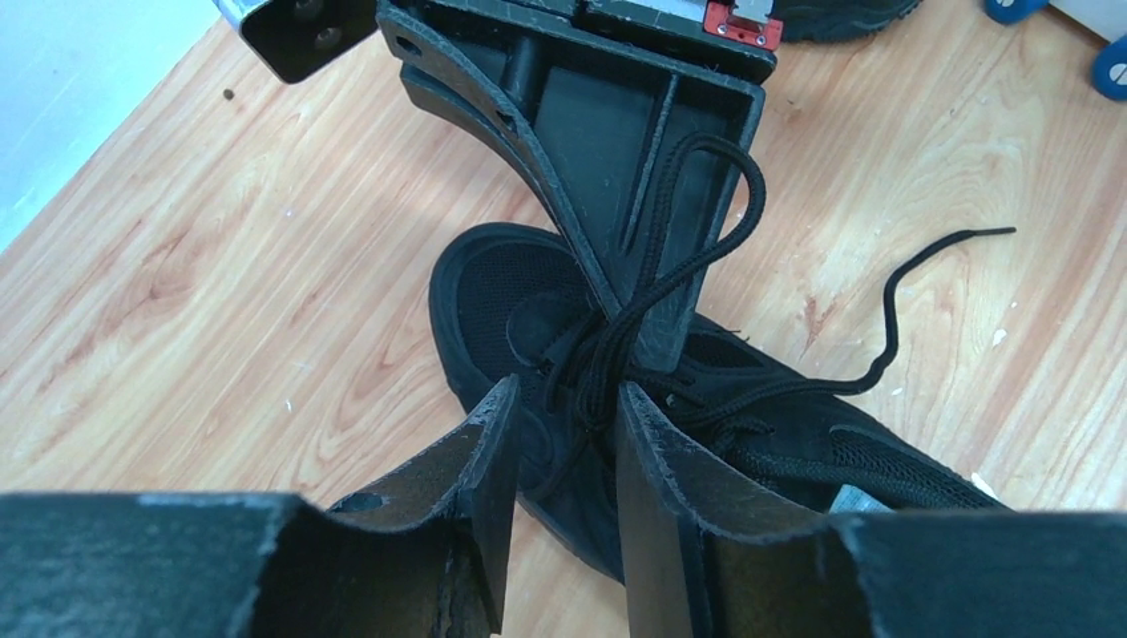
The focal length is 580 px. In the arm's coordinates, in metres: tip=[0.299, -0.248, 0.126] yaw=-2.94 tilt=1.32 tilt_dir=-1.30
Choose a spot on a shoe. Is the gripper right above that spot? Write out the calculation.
Shoe: at (518, 322)
Spot straight below the gripper: (642, 467)
Error right in the image ≈ -0.031 m
Error up in the image ≈ 0.041 m
Image right, in the arm's axes = (cos(yaw), sin(yaw)) = (cos(-2.94), sin(-2.94)) = (-0.980, -0.200)
Image up, in the arm's axes = (-sin(yaw), cos(yaw)) = (0.200, -0.980)
Move = error right * image right + error up * image up = -0.031 * (-0.980, -0.200) + 0.041 * (0.200, -0.980) = (0.039, -0.034) m
New position = tip + move = (0.299, -0.248) + (0.039, -0.034) = (0.338, -0.282) m
Length of the move = sqrt(0.039^2 + (-0.034)^2) = 0.052 m
Lined up (within 0.02 m)? 0.052 >= 0.02, so no
